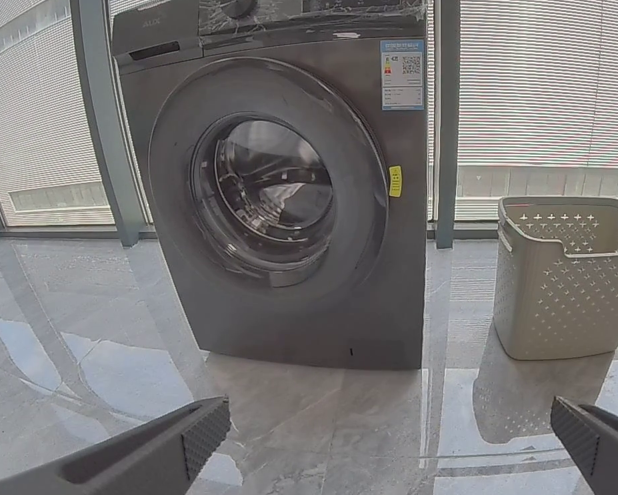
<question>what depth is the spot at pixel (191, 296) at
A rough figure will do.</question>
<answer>About 0.8 m.</answer>
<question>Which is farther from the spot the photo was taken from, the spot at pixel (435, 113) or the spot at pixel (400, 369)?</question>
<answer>The spot at pixel (435, 113).</answer>
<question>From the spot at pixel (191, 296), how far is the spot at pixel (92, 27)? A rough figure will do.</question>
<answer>About 1.3 m.</answer>
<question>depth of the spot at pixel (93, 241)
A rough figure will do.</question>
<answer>About 1.8 m.</answer>
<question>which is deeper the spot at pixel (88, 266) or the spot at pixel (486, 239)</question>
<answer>The spot at pixel (88, 266).</answer>
